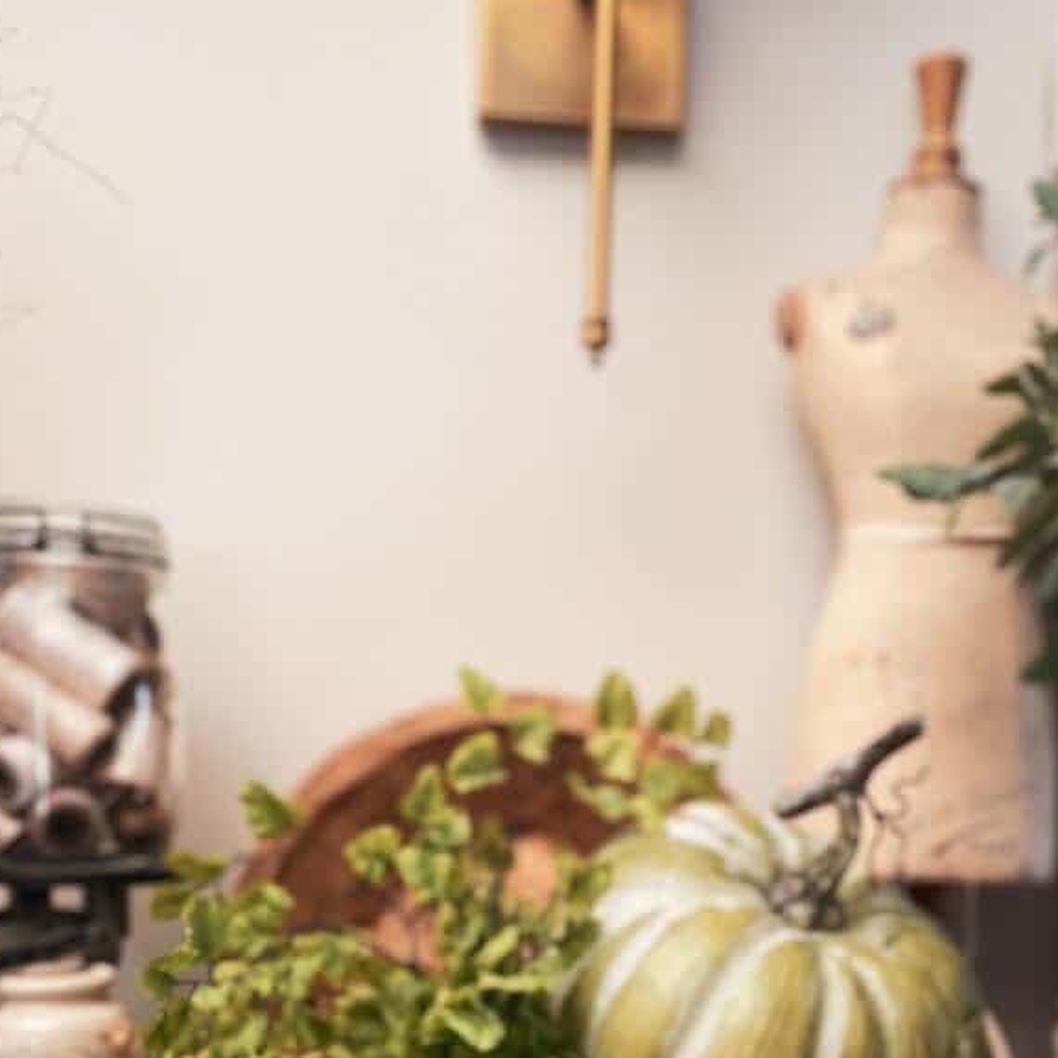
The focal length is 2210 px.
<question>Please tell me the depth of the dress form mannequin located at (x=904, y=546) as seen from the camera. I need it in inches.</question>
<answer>Depth: 44.8 in.</answer>
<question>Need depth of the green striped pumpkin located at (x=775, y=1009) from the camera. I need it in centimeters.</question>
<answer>About 90.0 cm.</answer>
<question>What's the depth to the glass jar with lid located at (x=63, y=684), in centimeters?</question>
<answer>That's 102.9 cm.</answer>
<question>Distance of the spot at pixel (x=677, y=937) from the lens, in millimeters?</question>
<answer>921 mm, roughly.</answer>
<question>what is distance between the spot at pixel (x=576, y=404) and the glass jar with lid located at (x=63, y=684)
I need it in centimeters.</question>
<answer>33.8 cm or so.</answer>
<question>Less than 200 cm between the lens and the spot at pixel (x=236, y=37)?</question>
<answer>yep</answer>
